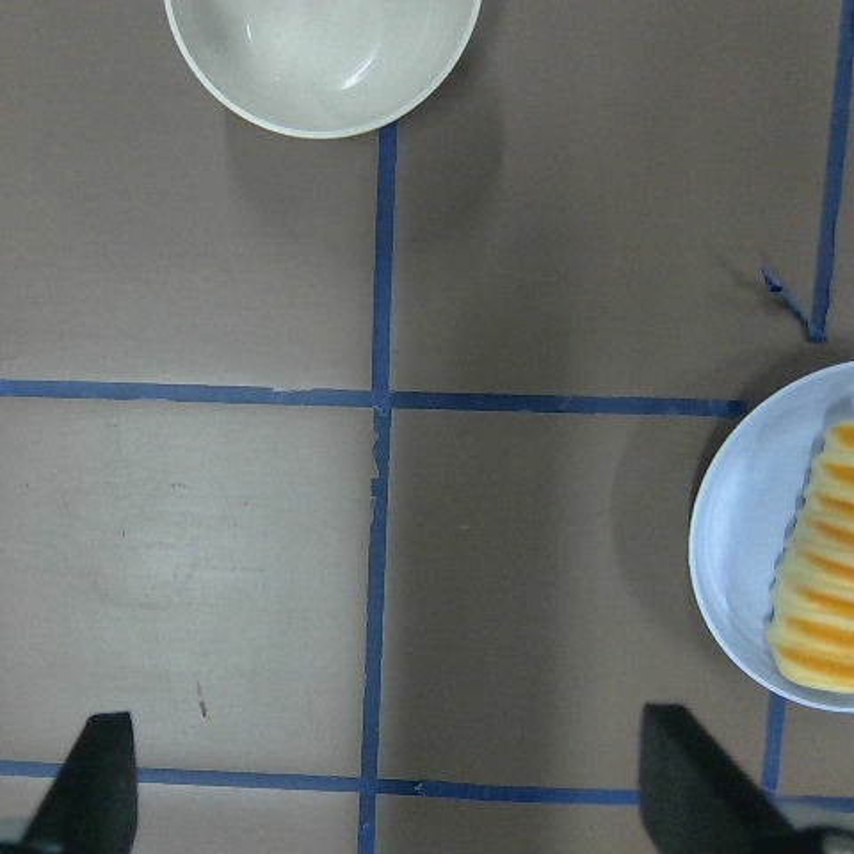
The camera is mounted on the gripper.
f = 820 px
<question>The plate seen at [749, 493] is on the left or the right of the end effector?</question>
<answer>Right</answer>
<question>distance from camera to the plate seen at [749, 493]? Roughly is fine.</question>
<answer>468 mm</answer>
